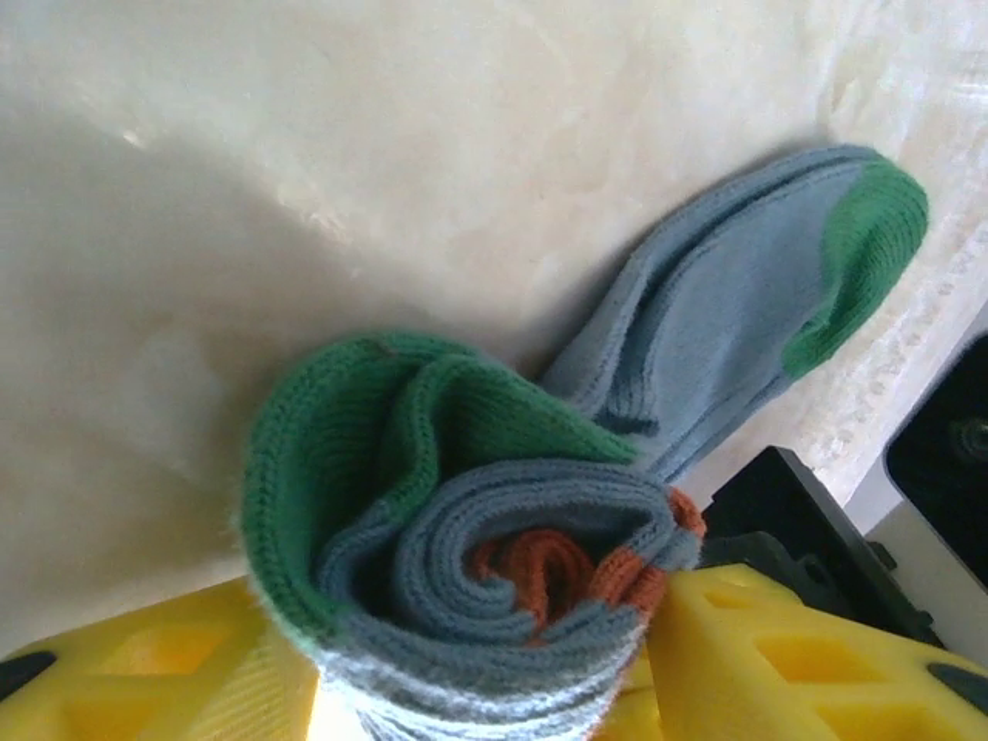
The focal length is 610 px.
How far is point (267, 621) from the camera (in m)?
0.072
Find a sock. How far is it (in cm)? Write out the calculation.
Pixel: (457, 544)
Edge pixels: (350, 698), (537, 387)
Apparent span = sqrt((537 - 350)**2 + (698 - 387)**2) = 363 px
Actual span ~ 4.3 cm
Distance from the camera = focal length * actual span / apparent span = 610 * 4.3 / 363 = 7.2 cm
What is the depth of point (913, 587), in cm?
15.8
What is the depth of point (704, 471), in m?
0.208
